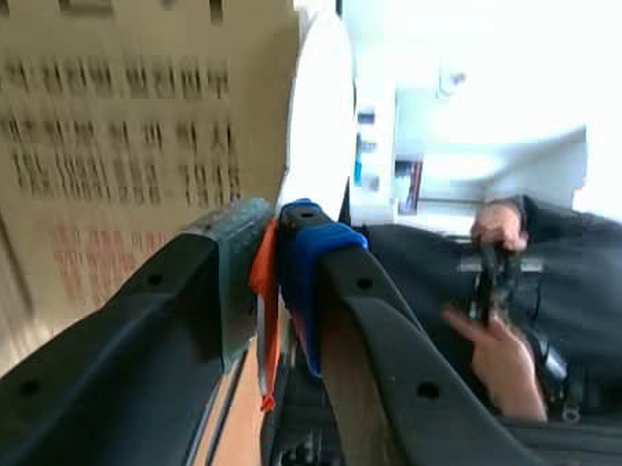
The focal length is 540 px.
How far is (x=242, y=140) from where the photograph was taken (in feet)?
0.47

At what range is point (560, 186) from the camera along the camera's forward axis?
8.127ft

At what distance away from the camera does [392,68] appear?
8.051 feet

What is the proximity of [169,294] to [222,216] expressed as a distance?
0.095 ft

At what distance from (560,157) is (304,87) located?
8.738 ft

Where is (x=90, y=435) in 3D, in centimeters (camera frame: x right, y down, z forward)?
(-2.5, 2.3, 6.3)

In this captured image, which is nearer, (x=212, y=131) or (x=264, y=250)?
(x=264, y=250)

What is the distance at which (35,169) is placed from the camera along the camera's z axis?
16.1cm

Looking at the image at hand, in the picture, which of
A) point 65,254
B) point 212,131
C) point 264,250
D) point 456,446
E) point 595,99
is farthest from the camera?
point 595,99

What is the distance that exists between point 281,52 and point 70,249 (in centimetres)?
9.9

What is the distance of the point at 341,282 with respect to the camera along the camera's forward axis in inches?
3.36

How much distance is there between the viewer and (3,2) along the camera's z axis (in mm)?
133

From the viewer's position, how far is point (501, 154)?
2.72m

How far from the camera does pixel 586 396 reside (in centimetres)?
85.3

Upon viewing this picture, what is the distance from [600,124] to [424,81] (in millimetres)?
795

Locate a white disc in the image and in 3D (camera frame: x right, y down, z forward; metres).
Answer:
(321, 113), at (0.003, -0.034, 0.151)

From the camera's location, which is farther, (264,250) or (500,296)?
(500,296)

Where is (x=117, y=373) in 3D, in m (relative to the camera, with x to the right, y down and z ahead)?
(-0.024, 0.017, 0.068)
